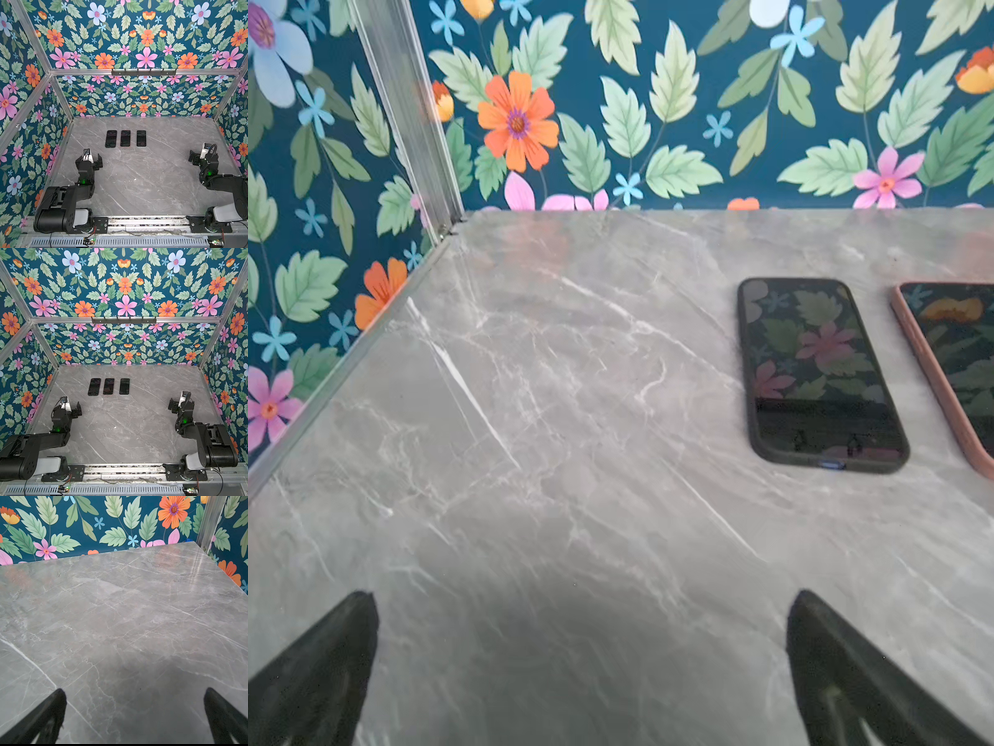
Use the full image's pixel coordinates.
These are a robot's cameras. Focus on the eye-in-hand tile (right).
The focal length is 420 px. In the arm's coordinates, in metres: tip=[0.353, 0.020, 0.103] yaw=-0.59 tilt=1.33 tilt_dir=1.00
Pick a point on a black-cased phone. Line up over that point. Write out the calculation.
Black-cased phone: at (821, 375)
Going straight down, the gripper lands at: (602, 727)
Gap right in the picture ≈ 0.139 m
Gap up in the picture ≈ 0.151 m
Picture right, in the arm's axes = (cos(yaw), sin(yaw)) = (cos(-0.59), sin(-0.59)) = (0.831, -0.556)
Picture up, in the arm's axes = (-sin(yaw), cos(yaw)) = (0.556, 0.831)
Move = gap right · picture right + gap up · picture up = 0.139 · (0.831, -0.556) + 0.151 · (0.556, 0.831) = (0.199, 0.048) m
Target = tip + move = (0.353, 0.020) + (0.199, 0.048) = (0.552, 0.068) m
Length of the move = √(0.199² + 0.048²) = 0.205 m
Lined up to begin with (within 0.02 m)? 0.205 ≥ 0.02, so no
